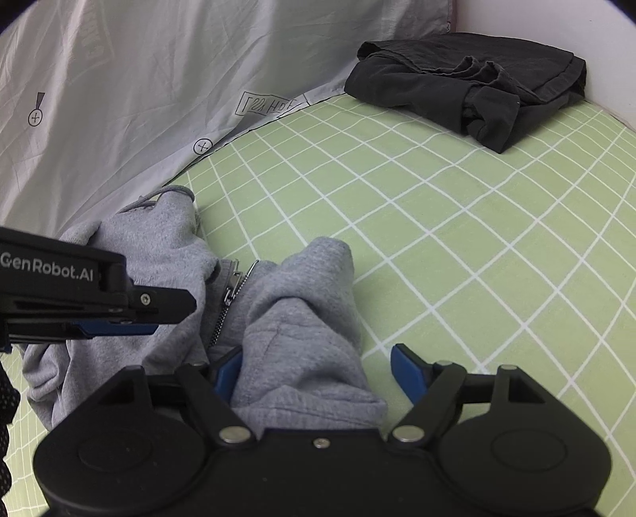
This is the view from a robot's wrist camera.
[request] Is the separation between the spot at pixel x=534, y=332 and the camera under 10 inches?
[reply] yes
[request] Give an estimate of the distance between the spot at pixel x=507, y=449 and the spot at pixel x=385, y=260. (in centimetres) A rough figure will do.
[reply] 16 centimetres
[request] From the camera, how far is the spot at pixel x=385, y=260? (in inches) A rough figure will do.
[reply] 8 inches
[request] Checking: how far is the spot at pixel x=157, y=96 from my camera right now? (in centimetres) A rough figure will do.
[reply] 31 centimetres
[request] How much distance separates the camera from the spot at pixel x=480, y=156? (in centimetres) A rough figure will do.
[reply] 23 centimetres
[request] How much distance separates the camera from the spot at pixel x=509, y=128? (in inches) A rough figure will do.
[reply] 8 inches
